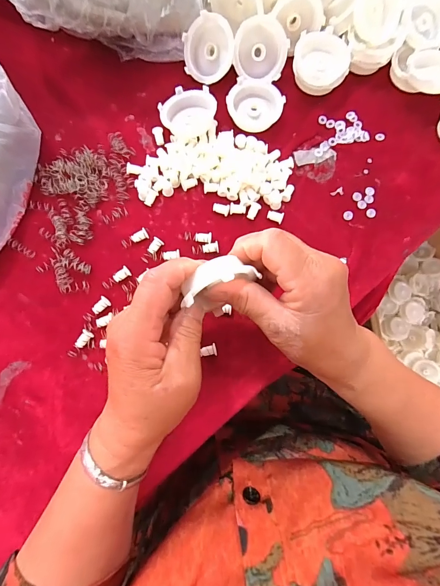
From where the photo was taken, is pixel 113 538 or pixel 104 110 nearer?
pixel 113 538

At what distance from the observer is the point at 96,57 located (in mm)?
350

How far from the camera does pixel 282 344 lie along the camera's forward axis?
21.1 centimetres

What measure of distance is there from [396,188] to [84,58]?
37.8 cm

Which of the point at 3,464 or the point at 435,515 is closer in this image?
the point at 435,515

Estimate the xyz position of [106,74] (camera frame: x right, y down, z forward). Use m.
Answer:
(-0.129, -0.248, 0.348)

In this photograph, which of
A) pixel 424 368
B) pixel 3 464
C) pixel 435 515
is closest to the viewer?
pixel 435 515

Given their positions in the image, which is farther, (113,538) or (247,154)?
(247,154)

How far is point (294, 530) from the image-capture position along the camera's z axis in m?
0.20

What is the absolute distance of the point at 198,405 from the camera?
0.920 feet

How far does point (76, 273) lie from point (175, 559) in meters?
0.24

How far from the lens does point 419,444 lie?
0.772 feet

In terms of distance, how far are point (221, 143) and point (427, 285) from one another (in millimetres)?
692

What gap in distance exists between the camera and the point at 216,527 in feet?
0.67

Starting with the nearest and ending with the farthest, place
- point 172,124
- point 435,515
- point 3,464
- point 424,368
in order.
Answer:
point 435,515, point 3,464, point 172,124, point 424,368

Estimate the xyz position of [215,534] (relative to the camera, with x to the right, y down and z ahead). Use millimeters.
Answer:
(-3, 157, 200)

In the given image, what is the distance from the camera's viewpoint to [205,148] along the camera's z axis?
0.32 m

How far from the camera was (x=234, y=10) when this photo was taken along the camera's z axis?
1.088ft

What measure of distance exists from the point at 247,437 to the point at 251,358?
125mm

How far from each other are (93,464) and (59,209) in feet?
0.78

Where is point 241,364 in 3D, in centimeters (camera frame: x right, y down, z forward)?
(2.0, 6.8, 29.2)

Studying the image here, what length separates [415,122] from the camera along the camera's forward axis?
0.35 meters

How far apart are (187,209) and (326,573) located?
0.30 meters
